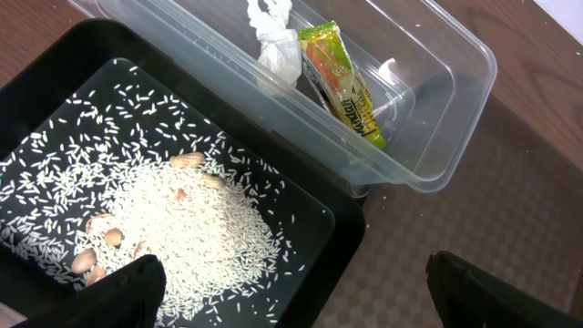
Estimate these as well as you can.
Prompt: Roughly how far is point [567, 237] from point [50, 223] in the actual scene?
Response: 53.6 cm

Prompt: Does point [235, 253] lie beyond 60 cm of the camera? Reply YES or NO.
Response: NO

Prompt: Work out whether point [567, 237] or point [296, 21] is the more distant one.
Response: point [567, 237]

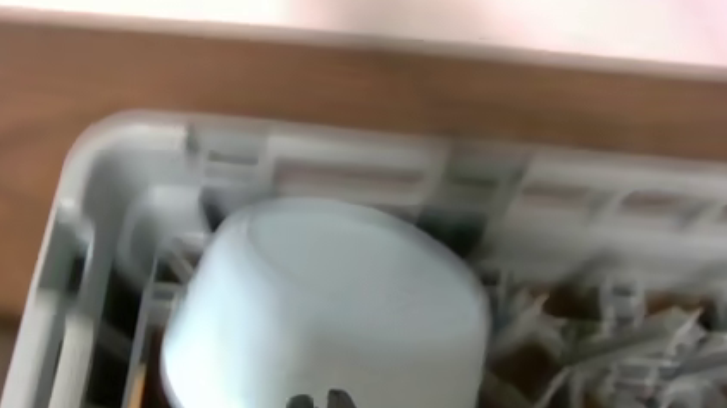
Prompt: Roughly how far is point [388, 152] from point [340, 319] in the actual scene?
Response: 6.8 cm

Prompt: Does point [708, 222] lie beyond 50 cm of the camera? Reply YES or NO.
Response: NO

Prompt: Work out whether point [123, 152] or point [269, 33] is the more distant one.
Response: point [269, 33]

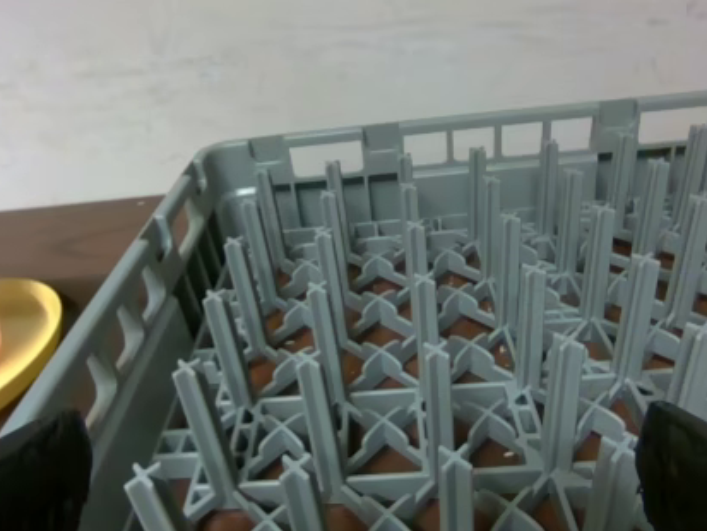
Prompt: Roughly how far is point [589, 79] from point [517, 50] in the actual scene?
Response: 7.8 cm

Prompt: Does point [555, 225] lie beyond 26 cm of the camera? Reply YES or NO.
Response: YES

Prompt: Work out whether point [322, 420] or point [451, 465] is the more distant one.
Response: point [322, 420]

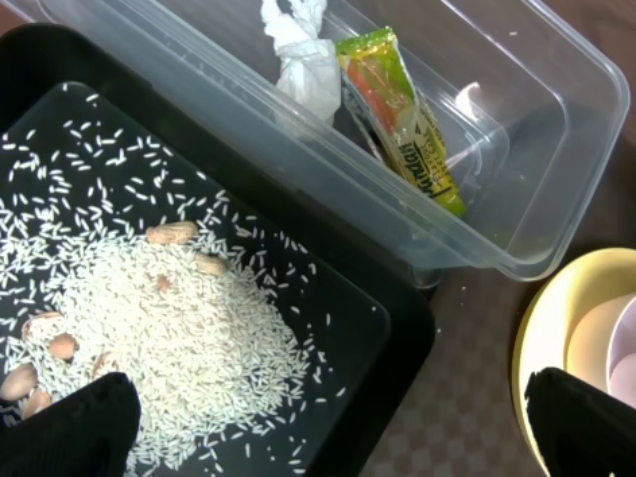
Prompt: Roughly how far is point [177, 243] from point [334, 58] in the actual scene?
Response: 14.1 cm

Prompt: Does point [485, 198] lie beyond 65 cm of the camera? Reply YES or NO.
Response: NO

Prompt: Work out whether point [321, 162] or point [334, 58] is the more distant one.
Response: point [334, 58]

